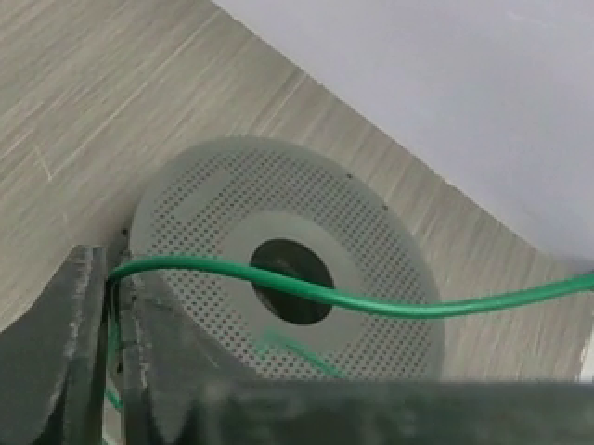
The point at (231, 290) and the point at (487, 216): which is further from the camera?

The point at (487, 216) sits farther back.

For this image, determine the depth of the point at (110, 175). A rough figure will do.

53 centimeters or so.

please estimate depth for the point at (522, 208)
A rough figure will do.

Roughly 71 centimeters from the viewpoint.

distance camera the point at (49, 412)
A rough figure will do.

It's roughly 7 centimeters from the lens.

